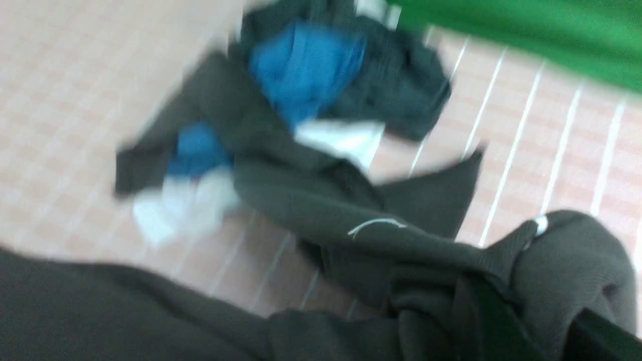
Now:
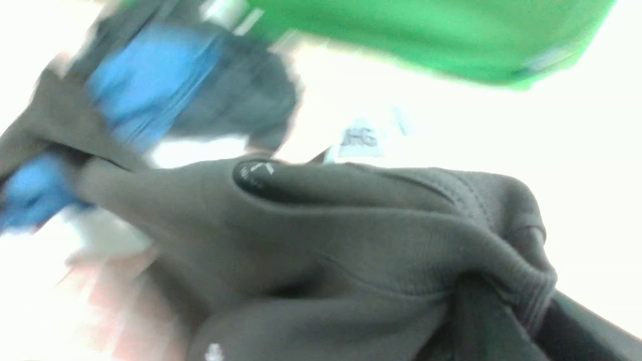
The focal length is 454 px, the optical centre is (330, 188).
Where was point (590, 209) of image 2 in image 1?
out of view
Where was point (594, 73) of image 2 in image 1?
out of view
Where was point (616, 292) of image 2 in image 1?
out of view
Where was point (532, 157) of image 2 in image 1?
out of view
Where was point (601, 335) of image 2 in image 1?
on the gripper
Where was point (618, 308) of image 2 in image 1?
out of view
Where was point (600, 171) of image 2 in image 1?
out of view
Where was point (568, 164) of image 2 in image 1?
out of view
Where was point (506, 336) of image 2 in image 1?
on the gripper
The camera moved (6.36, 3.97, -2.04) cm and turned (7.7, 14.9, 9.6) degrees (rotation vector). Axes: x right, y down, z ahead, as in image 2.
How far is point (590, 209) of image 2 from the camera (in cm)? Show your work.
In image 1: out of view, so can't triangulate
Depth by eye ≈ 56.2 cm
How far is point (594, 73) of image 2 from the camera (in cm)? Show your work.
In image 1: out of view, so can't triangulate
Depth by eye ≈ 67.2 cm
